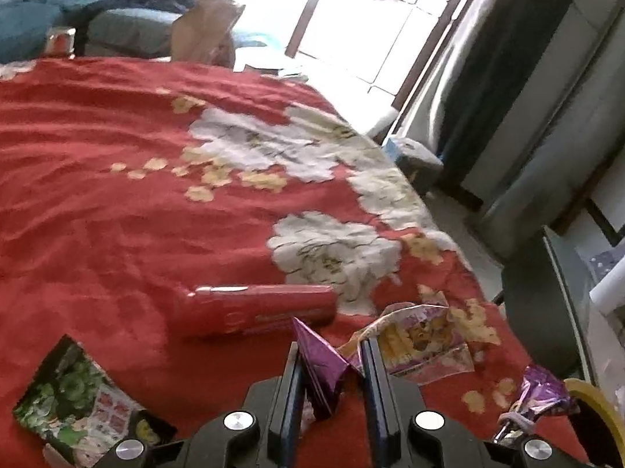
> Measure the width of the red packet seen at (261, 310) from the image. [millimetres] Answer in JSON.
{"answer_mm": 26}
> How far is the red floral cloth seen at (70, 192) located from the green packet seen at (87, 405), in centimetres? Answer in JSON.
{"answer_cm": 16}
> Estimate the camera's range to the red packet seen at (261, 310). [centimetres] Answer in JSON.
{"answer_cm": 18}
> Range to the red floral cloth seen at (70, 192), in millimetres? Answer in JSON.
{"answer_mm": 200}
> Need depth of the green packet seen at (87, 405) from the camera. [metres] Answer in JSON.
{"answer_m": 0.12}
